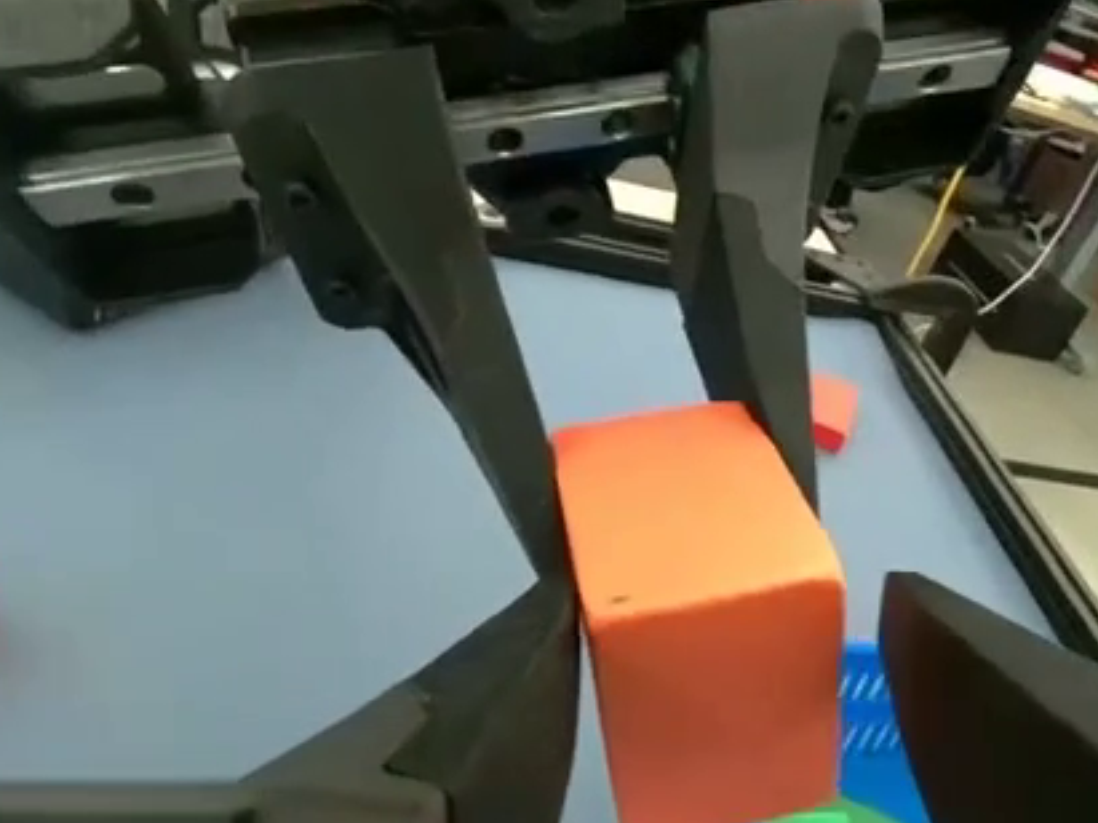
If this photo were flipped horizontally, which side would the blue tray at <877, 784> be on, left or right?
left
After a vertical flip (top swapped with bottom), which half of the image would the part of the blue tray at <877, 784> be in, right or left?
right
